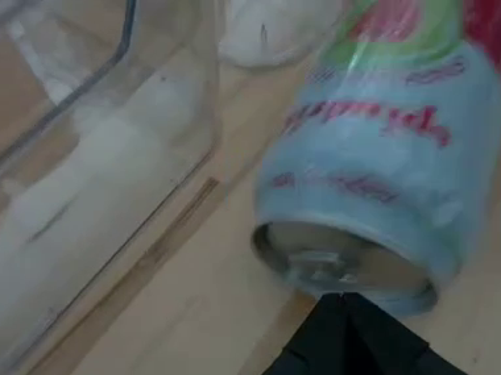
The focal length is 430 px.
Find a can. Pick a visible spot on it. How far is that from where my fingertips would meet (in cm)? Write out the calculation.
Where the fingertips would meet: pixel (336, 315), depth ≈ 11.0 cm
Can: pixel (380, 159), depth ≈ 10.4 cm
Forward = object depth − fingertip depth = 10.4 − 11.0 = -0.6 cm
Right of the fingertips ≈ 1.0 cm
Down from the fingertips ≈ -3.9 cm
Distance = √(forward² + right² + down²) = √((-0.6)² + 1.0² + (-3.9)²) = 4.1 cm
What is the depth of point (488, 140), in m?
0.119
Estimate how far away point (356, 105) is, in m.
0.110
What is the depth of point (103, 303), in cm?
14.8
